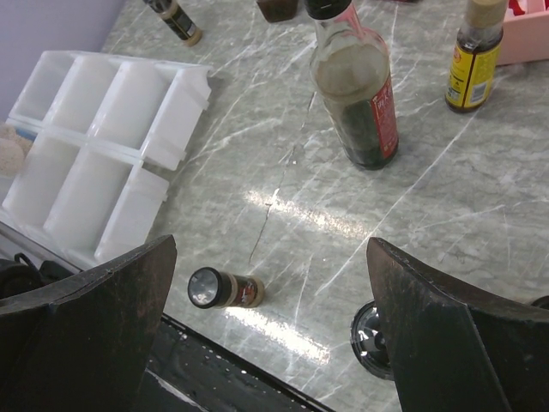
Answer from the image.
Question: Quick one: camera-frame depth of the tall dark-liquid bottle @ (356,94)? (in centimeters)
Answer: ~26.8 cm

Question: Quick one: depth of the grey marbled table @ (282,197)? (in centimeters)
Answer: ~44.7 cm

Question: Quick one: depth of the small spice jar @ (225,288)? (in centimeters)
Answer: ~33.5 cm

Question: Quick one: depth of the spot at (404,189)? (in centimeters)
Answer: ~39.3 cm

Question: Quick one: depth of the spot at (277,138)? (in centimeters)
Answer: ~47.6 cm

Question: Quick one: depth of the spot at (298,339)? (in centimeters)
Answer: ~39.0 cm

